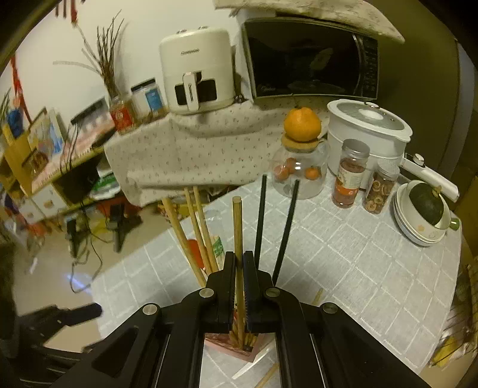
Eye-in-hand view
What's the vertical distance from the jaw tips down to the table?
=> About 18.7 cm
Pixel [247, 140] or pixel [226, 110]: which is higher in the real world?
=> Pixel [226, 110]
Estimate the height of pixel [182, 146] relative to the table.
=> About 5.1 cm
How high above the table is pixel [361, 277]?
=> About 0.0 cm
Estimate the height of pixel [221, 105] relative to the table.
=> About 15.4 cm
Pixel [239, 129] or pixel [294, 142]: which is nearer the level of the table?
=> Pixel [239, 129]
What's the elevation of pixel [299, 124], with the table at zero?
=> About 16.8 cm
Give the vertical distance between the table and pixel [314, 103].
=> About 13.6 cm
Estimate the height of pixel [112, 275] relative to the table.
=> About 0.0 cm
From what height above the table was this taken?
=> About 30.7 cm
